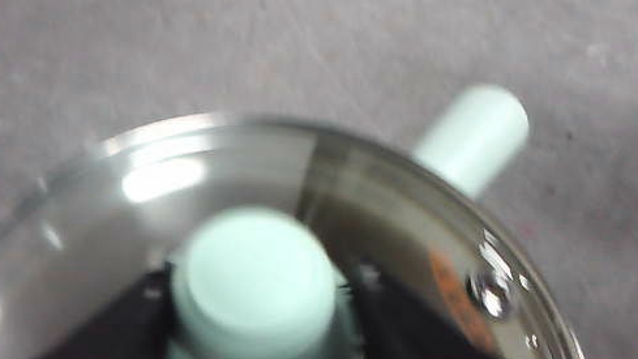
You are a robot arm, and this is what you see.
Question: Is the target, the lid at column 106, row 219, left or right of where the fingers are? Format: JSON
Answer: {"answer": "left"}

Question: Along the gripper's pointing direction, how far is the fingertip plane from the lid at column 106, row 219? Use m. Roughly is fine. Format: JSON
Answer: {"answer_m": 0.05}

